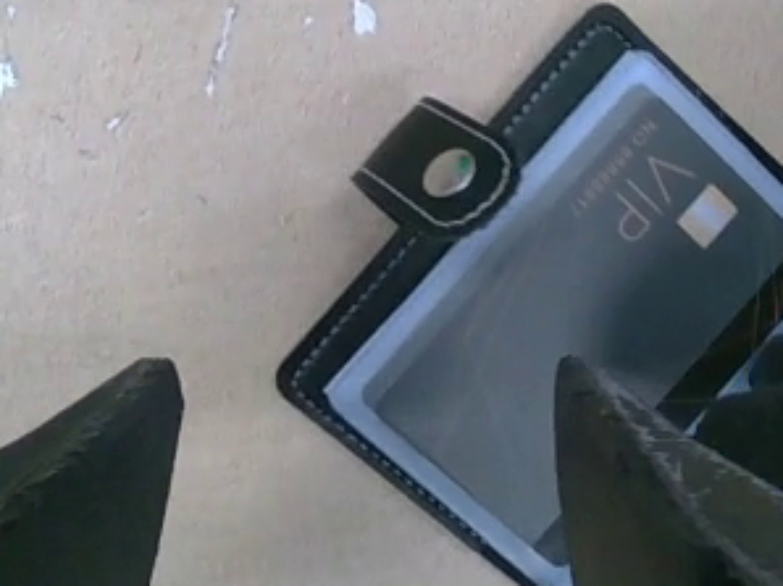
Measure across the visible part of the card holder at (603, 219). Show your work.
Real size: about 10.4 cm
Edges: (386, 478), (737, 126)
Size in the image = sqrt((737 - 386)^2 + (478 - 126)^2) = 497 px
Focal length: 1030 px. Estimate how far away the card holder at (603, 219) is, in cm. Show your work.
Depth = focal length * real size / size in the image = 1030 * 10.4 / 497 = 21.6 cm
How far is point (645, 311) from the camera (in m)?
0.21
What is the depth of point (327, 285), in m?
0.21
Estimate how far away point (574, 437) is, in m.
0.13
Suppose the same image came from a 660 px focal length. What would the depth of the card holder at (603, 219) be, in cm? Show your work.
Depth = focal length * real size / size in the image = 660 * 10.4 / 497 = 13.8 cm
